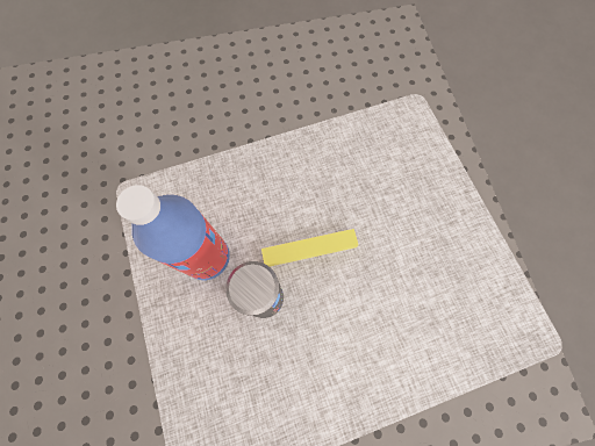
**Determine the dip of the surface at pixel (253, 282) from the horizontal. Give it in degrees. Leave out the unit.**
0

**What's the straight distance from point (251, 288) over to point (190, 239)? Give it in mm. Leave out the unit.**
76

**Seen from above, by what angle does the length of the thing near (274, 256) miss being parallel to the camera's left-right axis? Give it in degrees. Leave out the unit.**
13

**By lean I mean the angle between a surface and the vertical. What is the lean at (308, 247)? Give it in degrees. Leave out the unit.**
90

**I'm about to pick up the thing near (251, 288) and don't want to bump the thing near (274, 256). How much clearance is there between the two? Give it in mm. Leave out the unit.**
16

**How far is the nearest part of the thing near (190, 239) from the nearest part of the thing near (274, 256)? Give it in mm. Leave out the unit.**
47

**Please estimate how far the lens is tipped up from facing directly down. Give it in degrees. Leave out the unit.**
18

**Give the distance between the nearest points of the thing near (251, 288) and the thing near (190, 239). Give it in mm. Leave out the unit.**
43

